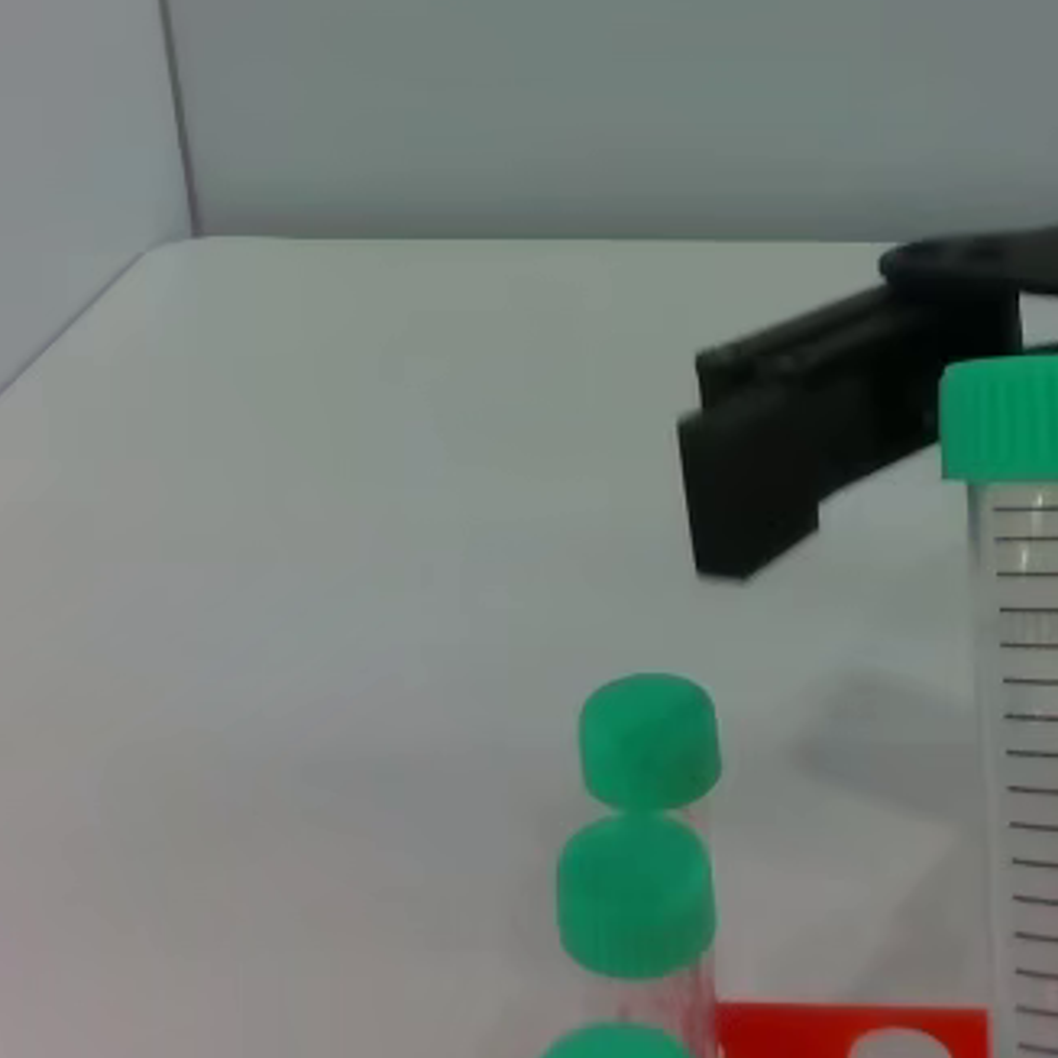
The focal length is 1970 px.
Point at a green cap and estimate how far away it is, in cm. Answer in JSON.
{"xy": [635, 917], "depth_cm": 25.6}
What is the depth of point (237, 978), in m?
0.42
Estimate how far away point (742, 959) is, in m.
0.42
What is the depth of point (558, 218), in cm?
83.8
